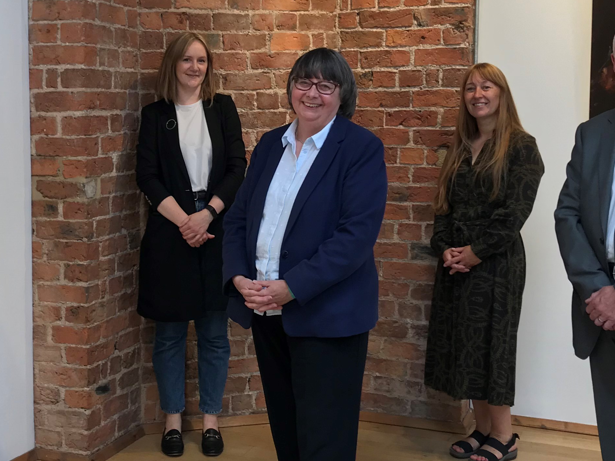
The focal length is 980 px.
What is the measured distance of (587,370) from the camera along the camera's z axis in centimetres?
484

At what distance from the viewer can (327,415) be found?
10.2 ft

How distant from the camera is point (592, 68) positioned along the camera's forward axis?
15.4 ft

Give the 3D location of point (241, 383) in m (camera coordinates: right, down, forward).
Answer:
(-0.33, 0.76, 4.89)

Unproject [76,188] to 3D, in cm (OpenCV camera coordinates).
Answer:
(-99, -18, 412)

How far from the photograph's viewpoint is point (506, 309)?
14.2 ft

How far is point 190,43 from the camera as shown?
4.22m

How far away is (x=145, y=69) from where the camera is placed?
14.8 ft

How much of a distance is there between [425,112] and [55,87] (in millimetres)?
1774

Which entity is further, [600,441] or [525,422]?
[525,422]

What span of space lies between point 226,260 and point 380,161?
0.59 metres

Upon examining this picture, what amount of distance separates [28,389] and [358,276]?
1.90 meters

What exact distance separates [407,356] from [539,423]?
2.37 feet

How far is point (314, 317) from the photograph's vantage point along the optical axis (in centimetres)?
301

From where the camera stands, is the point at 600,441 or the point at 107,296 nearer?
the point at 600,441

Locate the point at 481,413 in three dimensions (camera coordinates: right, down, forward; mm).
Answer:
(773, 822, 4561)

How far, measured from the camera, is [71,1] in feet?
13.3

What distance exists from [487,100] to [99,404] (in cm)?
214

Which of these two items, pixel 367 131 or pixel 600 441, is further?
pixel 600 441

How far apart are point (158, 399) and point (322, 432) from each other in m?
1.78

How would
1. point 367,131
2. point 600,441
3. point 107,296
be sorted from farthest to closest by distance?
1. point 107,296
2. point 600,441
3. point 367,131

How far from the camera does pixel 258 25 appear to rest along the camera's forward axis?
15.4 ft

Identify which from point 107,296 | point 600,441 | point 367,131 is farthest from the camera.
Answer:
point 107,296
